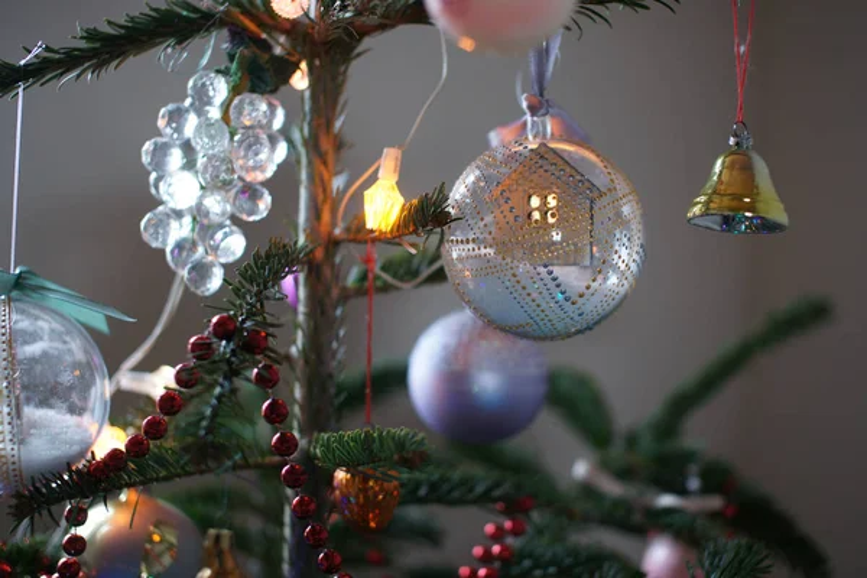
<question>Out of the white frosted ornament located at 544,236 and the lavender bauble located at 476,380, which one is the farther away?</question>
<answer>the lavender bauble</answer>
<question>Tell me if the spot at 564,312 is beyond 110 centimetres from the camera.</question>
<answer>no</answer>
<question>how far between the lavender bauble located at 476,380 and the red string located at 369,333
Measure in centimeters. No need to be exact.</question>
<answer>around 7 centimetres</answer>
